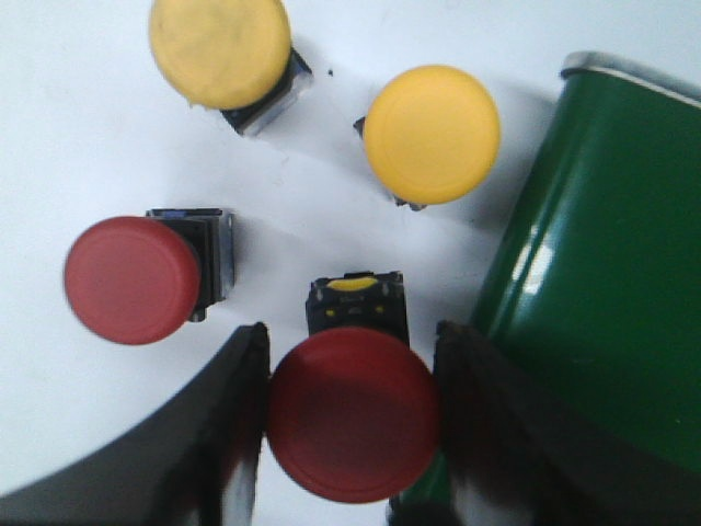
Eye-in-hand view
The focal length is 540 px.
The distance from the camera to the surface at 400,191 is 0.154 m.
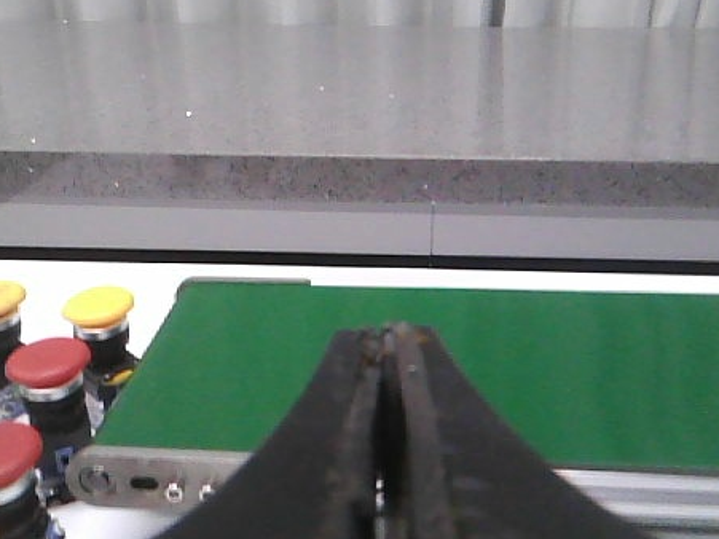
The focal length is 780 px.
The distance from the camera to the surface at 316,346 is 0.410 m.
